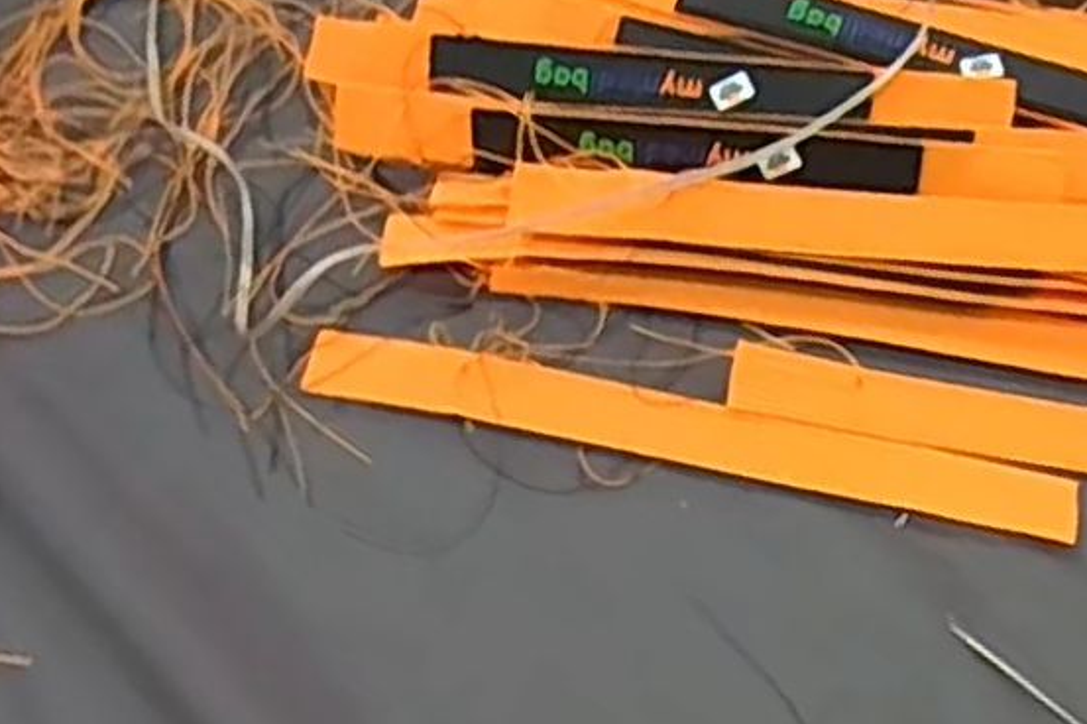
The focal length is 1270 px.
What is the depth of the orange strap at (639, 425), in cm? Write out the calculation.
Endpoints: (308, 356), (1078, 509)
True size: about 22.6 cm
Size in pixels = sqrt((1078 - 308)^2 + (509 - 356)^2) = 785 px
Depth = focal length * true size / size in pixels = 1270 * 22.6 / 785 = 36.6 cm
